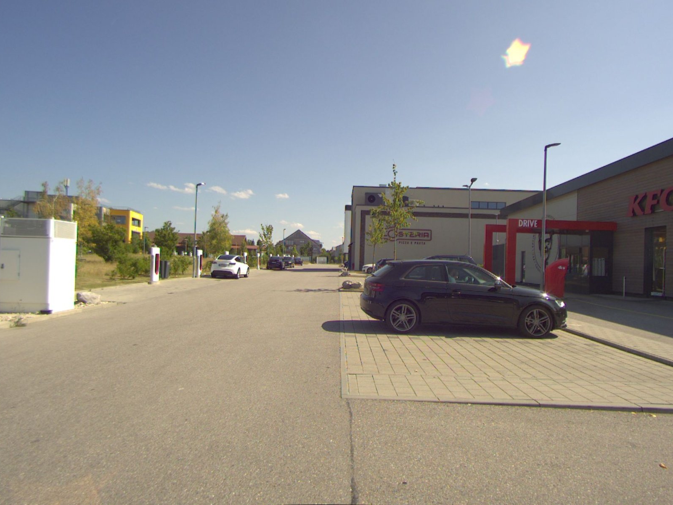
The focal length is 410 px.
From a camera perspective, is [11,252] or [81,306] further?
[81,306]

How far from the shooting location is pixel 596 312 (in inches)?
461

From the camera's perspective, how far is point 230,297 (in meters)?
14.0

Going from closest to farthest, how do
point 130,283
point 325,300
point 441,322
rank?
point 441,322
point 325,300
point 130,283

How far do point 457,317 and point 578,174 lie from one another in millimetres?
18888

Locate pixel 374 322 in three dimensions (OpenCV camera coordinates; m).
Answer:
(0.82, 1.48, 9.06)

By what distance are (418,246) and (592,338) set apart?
3721 centimetres

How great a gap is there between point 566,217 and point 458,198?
2415 cm

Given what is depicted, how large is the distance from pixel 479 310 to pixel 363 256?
121 feet

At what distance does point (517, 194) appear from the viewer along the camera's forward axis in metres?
48.5

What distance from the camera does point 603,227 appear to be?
2047 centimetres

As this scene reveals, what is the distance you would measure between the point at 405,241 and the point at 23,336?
39.9 m

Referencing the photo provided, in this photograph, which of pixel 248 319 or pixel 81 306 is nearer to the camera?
pixel 248 319

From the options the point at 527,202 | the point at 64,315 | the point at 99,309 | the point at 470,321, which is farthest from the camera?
the point at 527,202

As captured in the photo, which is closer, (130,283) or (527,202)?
(130,283)

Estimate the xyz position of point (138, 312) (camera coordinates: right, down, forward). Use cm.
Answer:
(-492, 144, 1016)

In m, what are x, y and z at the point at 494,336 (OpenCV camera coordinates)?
(2.90, 1.49, 7.69)

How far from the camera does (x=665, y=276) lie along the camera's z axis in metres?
17.2

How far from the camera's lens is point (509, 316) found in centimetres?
819

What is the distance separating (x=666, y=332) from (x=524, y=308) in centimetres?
322

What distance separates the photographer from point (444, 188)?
48.5m

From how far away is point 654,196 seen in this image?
17693mm

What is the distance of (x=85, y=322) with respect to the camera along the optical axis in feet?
29.2
